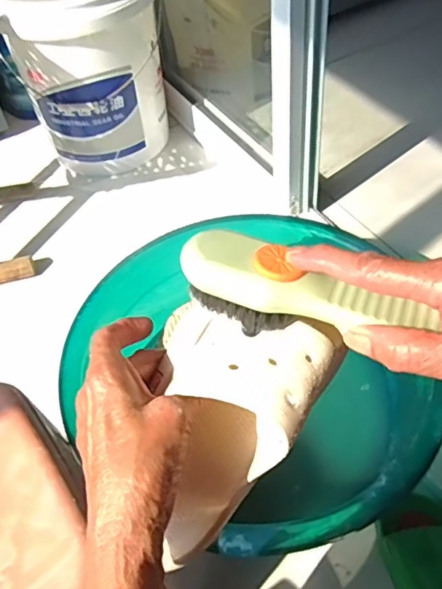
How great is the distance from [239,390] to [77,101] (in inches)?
36.04

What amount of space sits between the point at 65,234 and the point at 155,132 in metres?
0.30

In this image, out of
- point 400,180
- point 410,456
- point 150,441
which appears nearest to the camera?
point 150,441

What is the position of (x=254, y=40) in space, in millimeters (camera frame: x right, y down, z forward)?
(68, -518, 1138)

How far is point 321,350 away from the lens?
0.32 meters

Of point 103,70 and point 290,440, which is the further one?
point 103,70

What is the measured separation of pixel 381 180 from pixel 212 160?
358 mm

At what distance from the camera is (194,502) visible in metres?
0.34

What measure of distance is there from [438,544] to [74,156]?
960 mm

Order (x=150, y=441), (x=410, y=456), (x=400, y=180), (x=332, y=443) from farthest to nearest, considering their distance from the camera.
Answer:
(x=400, y=180)
(x=332, y=443)
(x=410, y=456)
(x=150, y=441)

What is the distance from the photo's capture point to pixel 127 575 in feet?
0.83

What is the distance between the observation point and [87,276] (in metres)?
1.02

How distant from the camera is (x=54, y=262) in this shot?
1.05 metres

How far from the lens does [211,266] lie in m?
0.29

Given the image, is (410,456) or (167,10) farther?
(167,10)

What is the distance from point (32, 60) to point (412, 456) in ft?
2.97

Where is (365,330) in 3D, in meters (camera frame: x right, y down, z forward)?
(0.071, 0.017, 0.279)

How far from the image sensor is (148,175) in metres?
1.19

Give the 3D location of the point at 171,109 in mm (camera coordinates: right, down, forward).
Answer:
(-113, -422, 1275)

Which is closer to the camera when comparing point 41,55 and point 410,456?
point 410,456

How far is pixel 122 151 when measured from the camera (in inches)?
45.97

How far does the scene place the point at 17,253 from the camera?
104.4 cm

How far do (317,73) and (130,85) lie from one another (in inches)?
15.91
